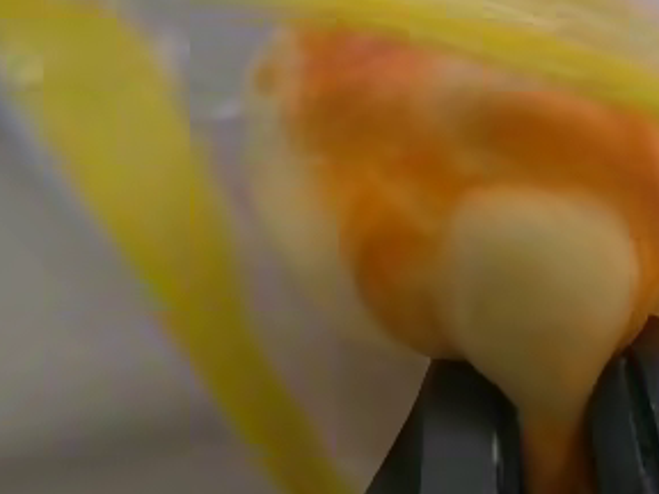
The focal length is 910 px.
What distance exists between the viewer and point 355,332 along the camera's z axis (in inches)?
3.29

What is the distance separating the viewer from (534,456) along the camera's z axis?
69mm

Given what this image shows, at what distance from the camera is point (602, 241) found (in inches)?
2.70

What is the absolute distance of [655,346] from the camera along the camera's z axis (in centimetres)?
7.2

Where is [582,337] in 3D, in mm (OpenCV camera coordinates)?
(20, 7, 68)

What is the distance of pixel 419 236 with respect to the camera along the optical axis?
74 mm

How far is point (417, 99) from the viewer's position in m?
0.08

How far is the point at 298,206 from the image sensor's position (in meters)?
0.08

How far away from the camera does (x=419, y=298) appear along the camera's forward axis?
75 millimetres

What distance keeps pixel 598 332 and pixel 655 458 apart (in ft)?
0.04

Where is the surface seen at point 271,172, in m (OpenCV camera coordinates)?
(-0.005, -0.007, 0.087)

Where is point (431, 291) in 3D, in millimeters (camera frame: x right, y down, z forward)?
(8, 4, 73)

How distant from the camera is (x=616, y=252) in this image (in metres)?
0.07

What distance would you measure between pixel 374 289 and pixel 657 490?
2.9 cm

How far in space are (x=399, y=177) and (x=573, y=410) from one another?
0.02 meters
